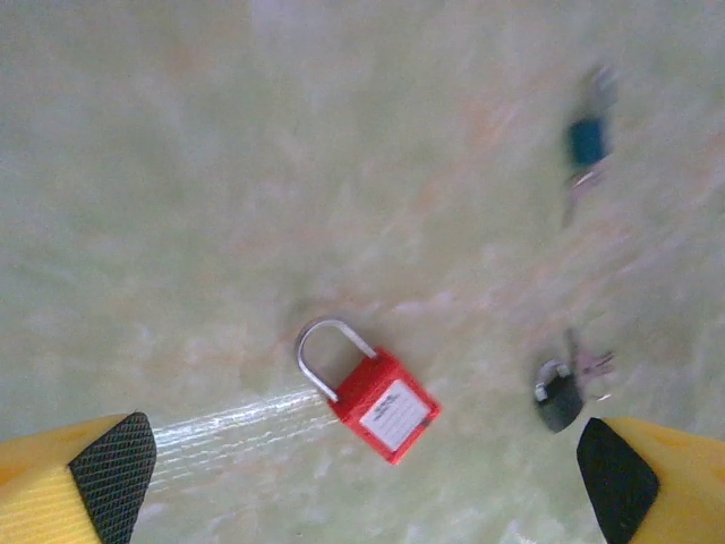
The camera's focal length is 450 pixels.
What's the depth of the lock near 385,406 in this frame in centimeters? Format: JSON
Answer:
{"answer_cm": 21.5}
The lock near 385,406 from pixel 563,316, distance in centimeters? Format: JSON
Answer:
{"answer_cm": 14.6}
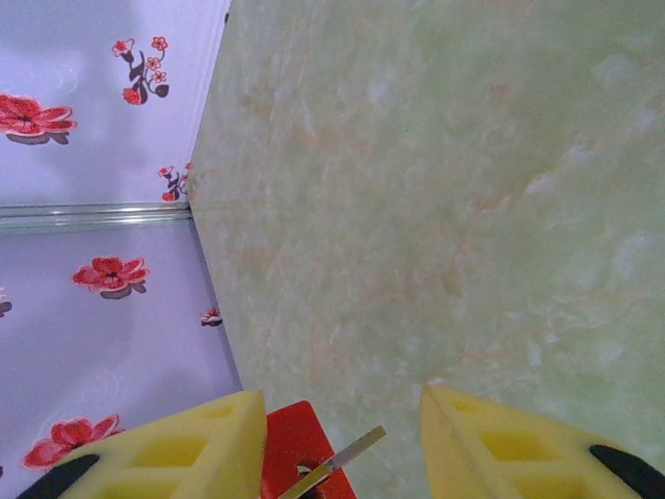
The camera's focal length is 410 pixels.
What's the depth of the lock near 295,444 in this frame in centimeters? Format: JSON
Answer:
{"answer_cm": 10.8}
Pixel 424,126 from pixel 234,382, distance in centimeters? Format: JSON
Answer:
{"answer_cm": 58.6}
